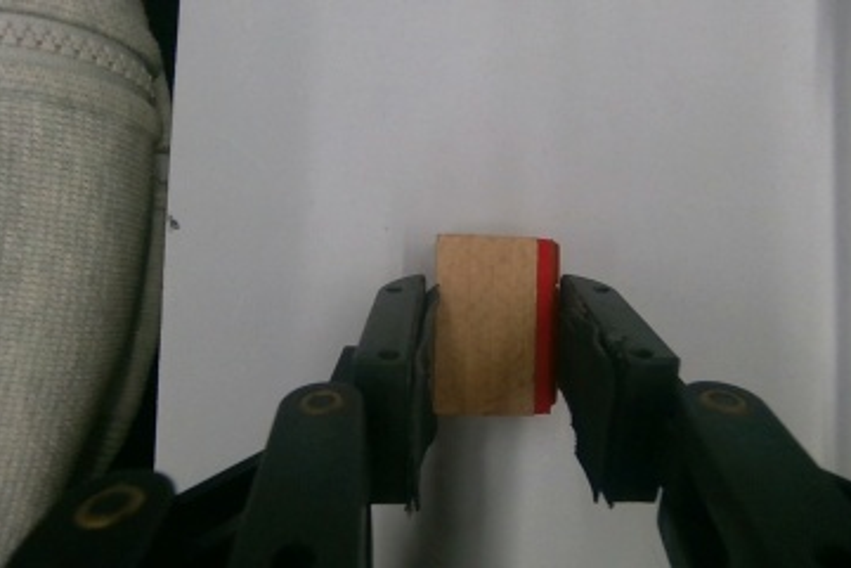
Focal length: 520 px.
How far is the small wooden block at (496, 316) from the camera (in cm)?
9.1
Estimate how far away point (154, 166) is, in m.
0.134
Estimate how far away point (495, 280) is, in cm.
8.7
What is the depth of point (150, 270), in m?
0.135
